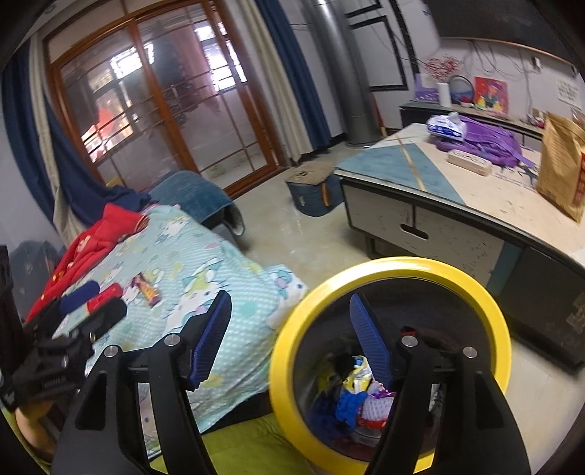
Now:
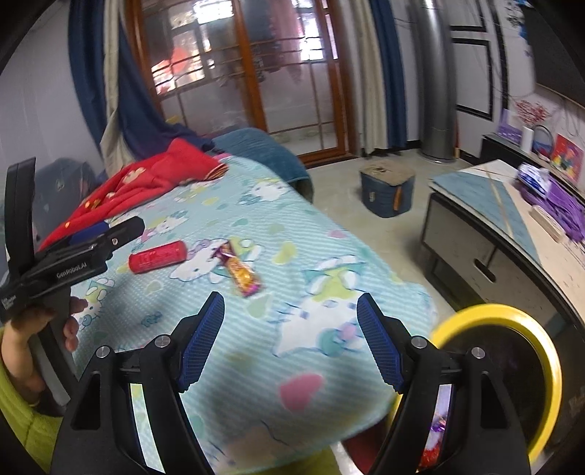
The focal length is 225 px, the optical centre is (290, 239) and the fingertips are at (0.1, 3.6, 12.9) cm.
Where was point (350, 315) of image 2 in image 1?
[204, 300]
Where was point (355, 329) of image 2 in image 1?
[205, 308]
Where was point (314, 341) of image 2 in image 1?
[180, 322]
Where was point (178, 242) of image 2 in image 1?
[114, 284]
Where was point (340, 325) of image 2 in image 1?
[196, 308]
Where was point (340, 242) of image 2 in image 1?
[211, 250]
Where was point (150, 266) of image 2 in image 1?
[99, 306]
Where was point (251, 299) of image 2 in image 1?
[154, 307]
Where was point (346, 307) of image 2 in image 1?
[202, 295]
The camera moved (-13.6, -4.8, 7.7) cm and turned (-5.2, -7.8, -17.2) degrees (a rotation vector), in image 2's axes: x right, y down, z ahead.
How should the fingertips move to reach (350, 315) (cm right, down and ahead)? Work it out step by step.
Match in image 1: (204, 300)
Lens distortion: too large to triangulate
Depth by eye ≈ 18.9 cm
Right of the camera ≈ 5.4 cm
Down from the camera ≈ 6.8 cm
From the fingertips = (right, down, depth) - fingertips = (5.4, 6.8, 18.9) - (0.1, 3.6, 12.9) = (5.3, 3.2, 6.0) cm
If I closed now, would that point be between the fingertips? no
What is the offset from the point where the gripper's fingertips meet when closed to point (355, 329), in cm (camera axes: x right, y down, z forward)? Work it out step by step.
Match in image 1: (205, 308)
Lens distortion: too large to triangulate
Depth by eye ≈ 17.6 cm
Right of the camera ≈ 5.6 cm
Down from the camera ≈ 7.7 cm
From the fingertips = (right, down, depth) - fingertips = (5.6, 7.7, 17.6) - (0.1, 3.6, 12.9) = (5.5, 4.1, 4.7) cm
If I closed now, would that point be between the fingertips? no
